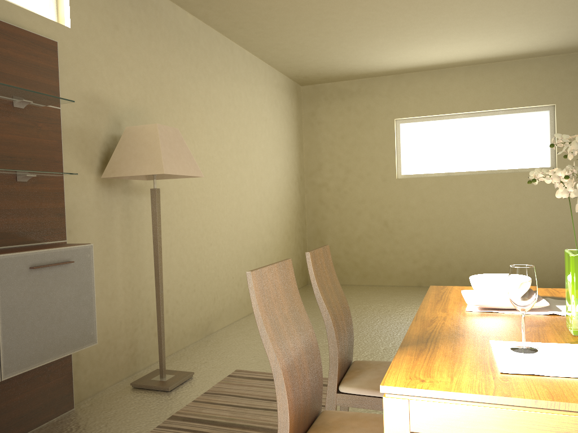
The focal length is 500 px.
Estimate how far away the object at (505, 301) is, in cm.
194.1
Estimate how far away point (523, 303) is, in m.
1.327
